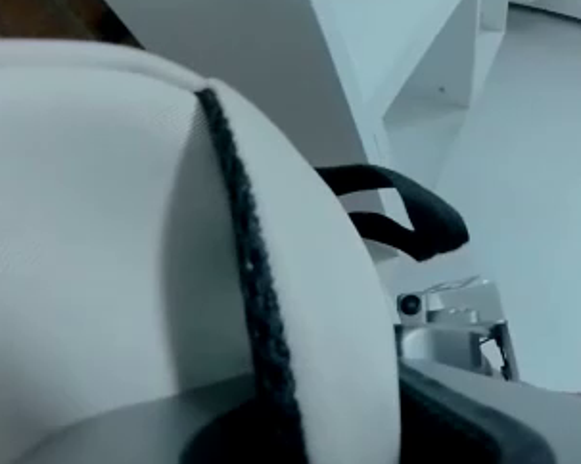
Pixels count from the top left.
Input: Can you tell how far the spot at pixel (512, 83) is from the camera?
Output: ~77.2 cm.
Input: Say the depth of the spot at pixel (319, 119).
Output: ~20.6 cm.
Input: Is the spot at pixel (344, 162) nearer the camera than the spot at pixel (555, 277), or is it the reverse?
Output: The spot at pixel (344, 162).
